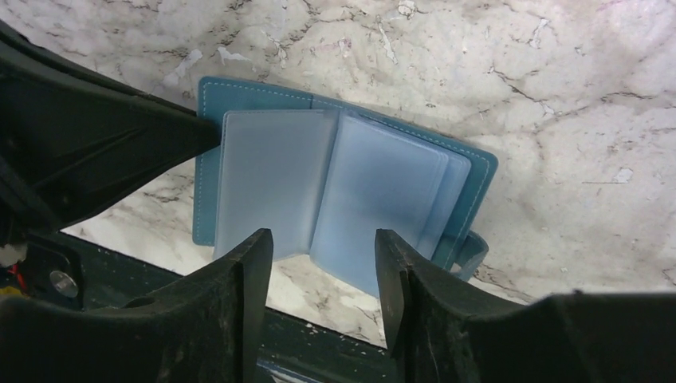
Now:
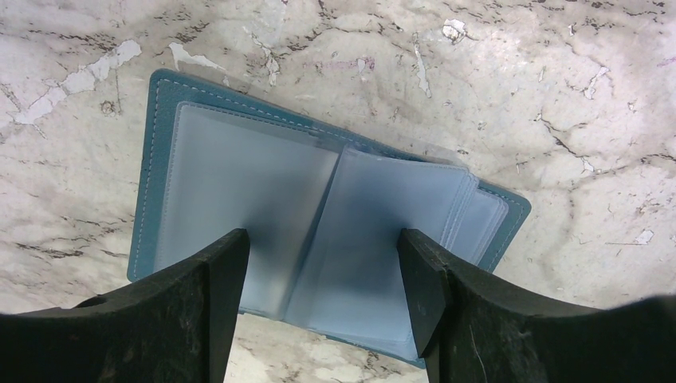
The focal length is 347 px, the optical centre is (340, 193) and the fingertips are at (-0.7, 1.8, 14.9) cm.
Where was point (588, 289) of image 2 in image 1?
[574, 229]
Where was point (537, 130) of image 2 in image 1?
[493, 81]
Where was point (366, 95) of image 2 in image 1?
[348, 67]
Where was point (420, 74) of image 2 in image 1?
[386, 46]
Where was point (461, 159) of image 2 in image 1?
[430, 112]
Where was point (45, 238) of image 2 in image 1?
[158, 188]
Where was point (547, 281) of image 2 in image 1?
[530, 220]
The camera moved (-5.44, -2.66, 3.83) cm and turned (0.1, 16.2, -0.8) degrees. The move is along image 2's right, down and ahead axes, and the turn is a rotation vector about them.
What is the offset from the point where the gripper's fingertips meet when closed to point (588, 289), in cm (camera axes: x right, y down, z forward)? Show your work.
Same point in image 1: (574, 229)
Lens distortion: small
Without the rotation = (574, 229) rotated by (-0.1, -16.2, 0.8) degrees = (451, 227)
Disparity in x = 451 - 588 = -137 px
Pixels from centre = 451 - 340 = 111 px
Depth = (focal length × move right - pixels from centre × move ahead) / disparity = (347 × (-5.44) - 111 × 3.83) / (-137) = (-1887.68 - 425.13) / (-137) = -2312.81 / (-137) = 16.9 cm
Right of the camera ≈ 12.3 cm
Down from the camera ≈ 4.7 cm
From the fingertips = (right, down, depth) - fingertips = (12.3, 4.7, 16.9) - (-0.7, 1.8, 14.9) = (13.0, 2.9, 2.0) cm
Between the fingers? no
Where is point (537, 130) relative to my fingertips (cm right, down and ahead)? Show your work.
Same point in image 1: (493, 81)
Lens distortion: small
Without the rotation = (493, 81) rotated by (-0.1, -16.2, 0.8) degrees = (388, 92)
Disparity in x = 388 - 537 = -149 px
Pixels from centre = 388 - 340 = 48 px
Depth = (focal length × move right - pixels from centre × move ahead) / disparity = (347 × (-5.44) - 48 × 3.83) / (-149) = (-1887.68 - 183.84) / (-149) = -2071.52 / (-149) = 13.9 cm
Right of the camera = (x - centre x) × depth / focal length = (537 - 340) × 13.9 / 347 = 7.9 cm
Down from the camera = (y - centre y) × depth / focal length = (130 - 193) × 13.9 / 347 = -2.5 cm
From the fingertips = (right, down, depth) - fingertips = (7.9, -2.5, 13.9) - (-0.7, 1.8, 14.9) = (8.6, -4.3, -1.0) cm
Between the fingers? no
